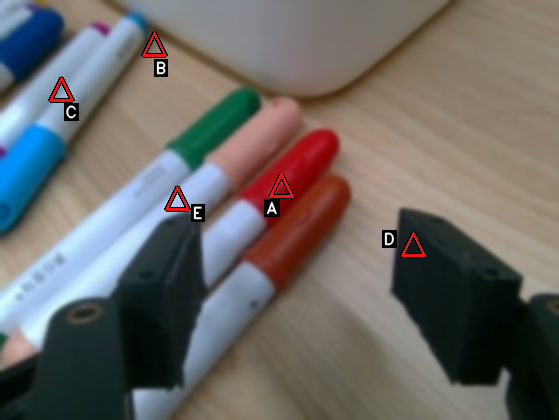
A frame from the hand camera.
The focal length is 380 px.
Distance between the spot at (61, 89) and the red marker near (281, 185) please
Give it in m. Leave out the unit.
0.113
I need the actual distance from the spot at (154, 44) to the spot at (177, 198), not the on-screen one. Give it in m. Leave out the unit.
0.118
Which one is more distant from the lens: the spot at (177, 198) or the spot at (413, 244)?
spot at (177, 198)
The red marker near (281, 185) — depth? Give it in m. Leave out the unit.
0.135
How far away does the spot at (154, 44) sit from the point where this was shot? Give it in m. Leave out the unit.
0.205
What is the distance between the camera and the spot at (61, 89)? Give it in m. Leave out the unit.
0.166
